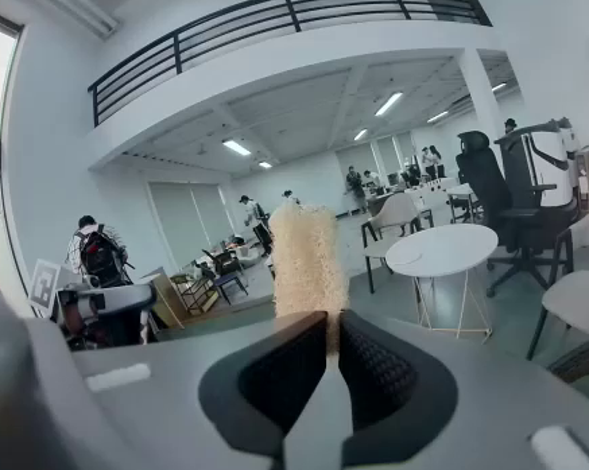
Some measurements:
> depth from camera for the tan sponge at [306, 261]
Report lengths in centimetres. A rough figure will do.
about 13 cm
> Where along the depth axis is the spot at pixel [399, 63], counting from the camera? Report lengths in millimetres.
about 2297 mm
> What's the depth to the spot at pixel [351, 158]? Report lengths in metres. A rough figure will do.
about 5.41 m
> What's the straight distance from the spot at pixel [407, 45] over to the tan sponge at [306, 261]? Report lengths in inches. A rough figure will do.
about 117 in
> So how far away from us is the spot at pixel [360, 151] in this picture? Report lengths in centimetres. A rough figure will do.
about 534 cm
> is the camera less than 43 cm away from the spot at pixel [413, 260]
no
